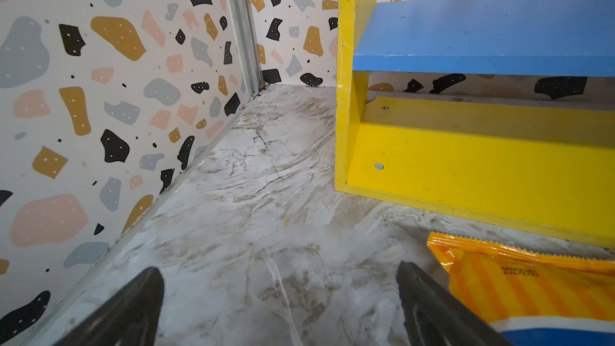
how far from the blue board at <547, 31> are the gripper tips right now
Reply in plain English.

The fingertips are 23.2 cm from the blue board at <547, 31>.

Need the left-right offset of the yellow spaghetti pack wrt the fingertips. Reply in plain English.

Something like 13.9 cm to the right.

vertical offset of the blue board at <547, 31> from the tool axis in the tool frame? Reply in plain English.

The TCP, moving up or down in the gripper's frame to center on the blue board at <547, 31>, needs to go 8.0 cm up.

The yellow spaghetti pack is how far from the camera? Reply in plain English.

Depth: 12.2 cm.

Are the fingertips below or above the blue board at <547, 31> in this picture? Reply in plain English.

In the picture, the fingertips are below the blue board at <547, 31>.

